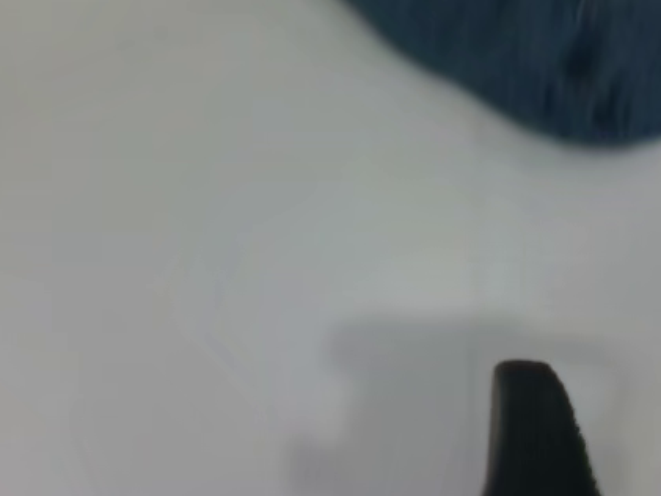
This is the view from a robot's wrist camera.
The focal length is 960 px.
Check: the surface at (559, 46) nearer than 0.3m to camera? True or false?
False.
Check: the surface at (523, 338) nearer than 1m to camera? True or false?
True.
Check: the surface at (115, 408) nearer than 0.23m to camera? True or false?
False.
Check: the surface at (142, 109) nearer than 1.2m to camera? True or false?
True.
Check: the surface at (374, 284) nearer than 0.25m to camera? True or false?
False.
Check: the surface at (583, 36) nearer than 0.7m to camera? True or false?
True.
